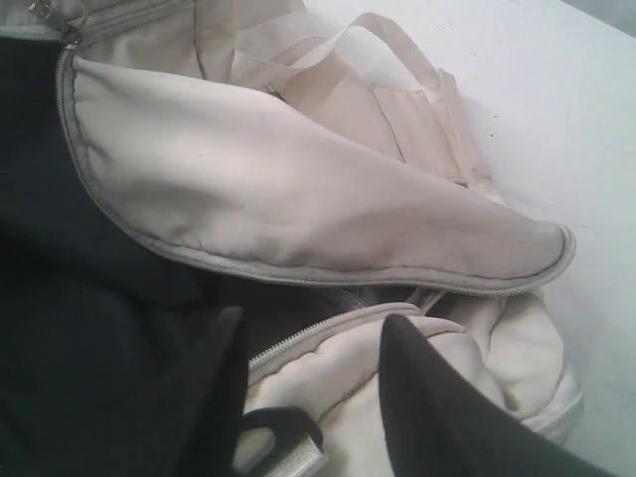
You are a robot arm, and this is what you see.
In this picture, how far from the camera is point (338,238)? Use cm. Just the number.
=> 25.6
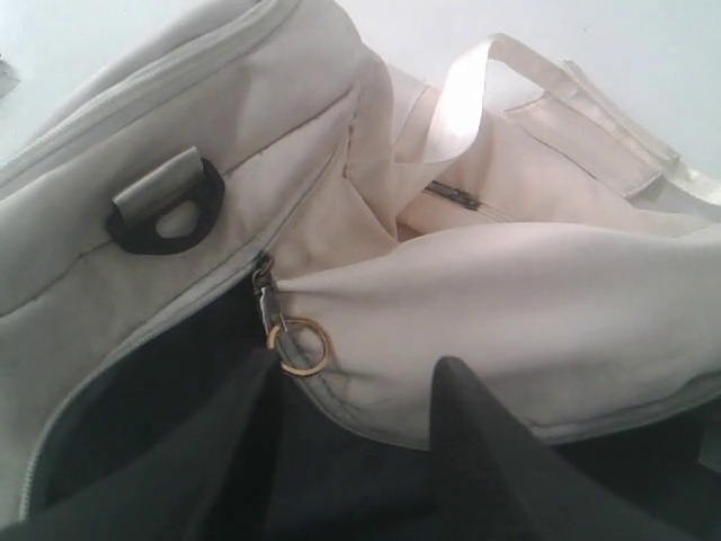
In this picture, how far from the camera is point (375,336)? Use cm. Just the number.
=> 25.5
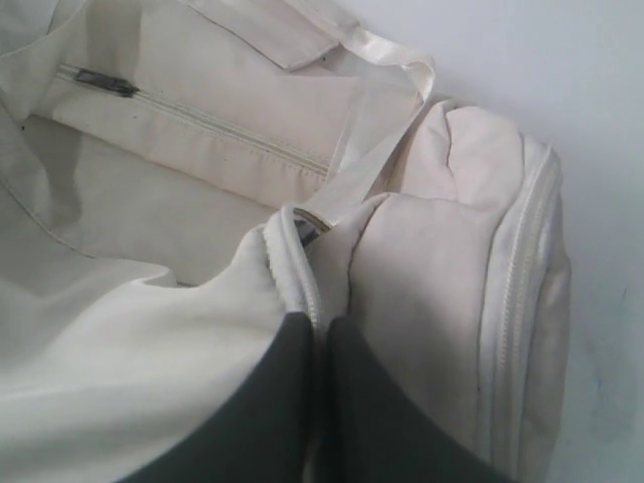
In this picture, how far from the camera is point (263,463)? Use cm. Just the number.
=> 6.2
